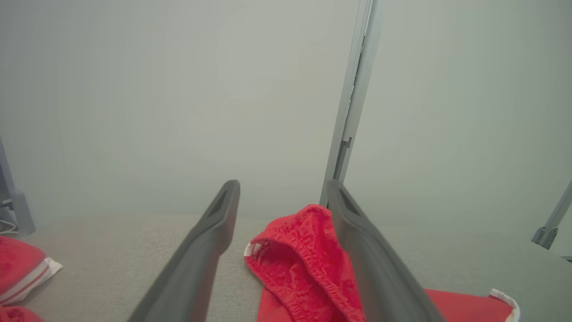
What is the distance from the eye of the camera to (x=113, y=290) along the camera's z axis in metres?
0.24

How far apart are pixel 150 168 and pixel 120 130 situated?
0.13 meters

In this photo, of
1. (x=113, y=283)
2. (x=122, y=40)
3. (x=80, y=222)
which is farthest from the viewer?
(x=122, y=40)

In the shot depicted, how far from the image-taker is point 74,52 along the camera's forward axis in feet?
1.65

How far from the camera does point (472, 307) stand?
0.789 ft

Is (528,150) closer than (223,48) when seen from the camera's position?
No

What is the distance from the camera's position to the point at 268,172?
26.50 inches

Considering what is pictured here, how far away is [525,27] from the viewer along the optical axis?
60.4 centimetres

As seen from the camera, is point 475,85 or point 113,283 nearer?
point 113,283

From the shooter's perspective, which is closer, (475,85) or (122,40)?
(122,40)

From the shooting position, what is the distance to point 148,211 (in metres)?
0.66

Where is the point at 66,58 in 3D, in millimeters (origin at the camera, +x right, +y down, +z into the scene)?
(-530, -236, 502)

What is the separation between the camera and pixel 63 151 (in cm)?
57.0

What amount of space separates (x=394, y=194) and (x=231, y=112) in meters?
0.59

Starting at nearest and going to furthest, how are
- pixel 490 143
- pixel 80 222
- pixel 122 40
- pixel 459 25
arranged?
pixel 80 222
pixel 122 40
pixel 459 25
pixel 490 143

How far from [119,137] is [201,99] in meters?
0.25

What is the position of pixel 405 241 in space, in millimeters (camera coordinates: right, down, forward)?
(228, 164, 419)

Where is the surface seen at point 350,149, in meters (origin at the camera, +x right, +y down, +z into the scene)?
(0.201, -0.020, 0.696)

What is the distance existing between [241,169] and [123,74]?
384mm

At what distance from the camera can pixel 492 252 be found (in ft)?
1.36

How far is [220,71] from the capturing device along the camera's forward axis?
0.57m

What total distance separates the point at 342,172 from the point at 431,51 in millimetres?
435

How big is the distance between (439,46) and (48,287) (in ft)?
3.06
